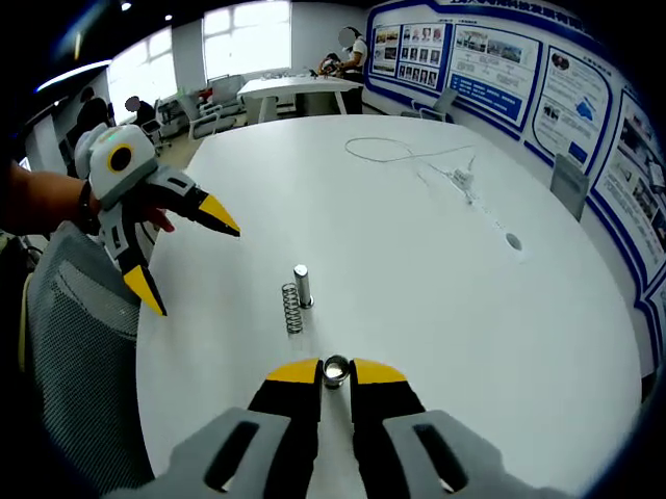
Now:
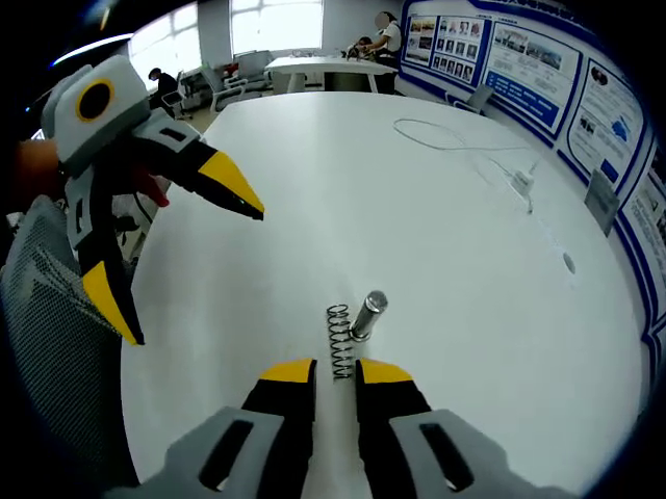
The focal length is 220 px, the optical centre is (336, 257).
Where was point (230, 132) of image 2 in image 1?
[212, 167]
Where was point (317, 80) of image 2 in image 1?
[288, 100]
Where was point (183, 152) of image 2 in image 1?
[187, 195]
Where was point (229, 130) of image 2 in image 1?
[211, 165]
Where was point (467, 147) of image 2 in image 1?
[413, 155]
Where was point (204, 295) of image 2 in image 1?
[205, 287]
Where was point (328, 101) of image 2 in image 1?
[292, 128]
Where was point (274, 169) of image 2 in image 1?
[248, 196]
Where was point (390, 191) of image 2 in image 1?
[335, 204]
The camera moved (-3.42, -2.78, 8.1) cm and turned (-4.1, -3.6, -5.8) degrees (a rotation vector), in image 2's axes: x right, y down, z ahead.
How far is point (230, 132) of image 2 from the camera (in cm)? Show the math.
In image 1: (212, 167)
Lens distortion: too large to triangulate
Estimated depth ≈ 34.6 cm
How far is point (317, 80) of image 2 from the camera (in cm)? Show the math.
In image 1: (288, 100)
Lens distortion: too large to triangulate
Estimated depth ≈ 321.5 cm
